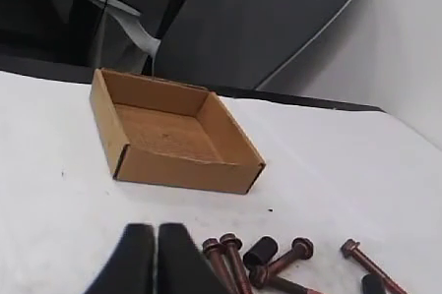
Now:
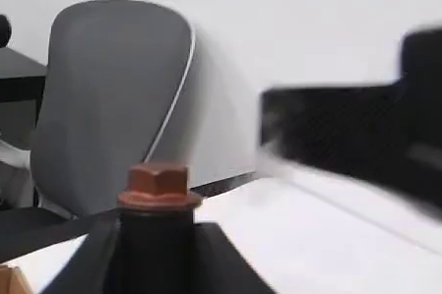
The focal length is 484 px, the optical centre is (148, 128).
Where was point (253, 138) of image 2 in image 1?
[387, 79]
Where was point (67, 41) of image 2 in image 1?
out of view
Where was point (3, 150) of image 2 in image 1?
[137, 33]
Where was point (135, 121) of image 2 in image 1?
[281, 34]
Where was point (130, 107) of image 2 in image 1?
[280, 21]
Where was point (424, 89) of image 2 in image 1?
out of view
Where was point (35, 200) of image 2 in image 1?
hidden
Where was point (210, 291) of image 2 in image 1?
on the gripper
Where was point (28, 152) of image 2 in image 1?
[158, 41]
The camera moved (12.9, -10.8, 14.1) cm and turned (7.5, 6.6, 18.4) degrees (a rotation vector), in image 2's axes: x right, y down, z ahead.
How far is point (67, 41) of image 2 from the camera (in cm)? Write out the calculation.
Same point in image 1: out of view, so can't triangulate
Depth by eye ≈ 113.0 cm
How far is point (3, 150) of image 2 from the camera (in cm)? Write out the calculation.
Same point in image 1: (137, 33)
Lens distortion: small
With the camera's turn undone = (137, 33) rotated by (-7.5, -6.6, -18.4) degrees = (63, 113)
Shift in x = 63 - 3 = 60 px
Pixels from centre = 63 - 148 = -85 px
Depth = (focal length × move right - pixels from centre × move ahead) / shift = (484 × 12.9 - (-85) × 14.1) / 60 = (6243.6 - (-1198.5)) / 60 = 7442.1 / 60 = 124.0 cm
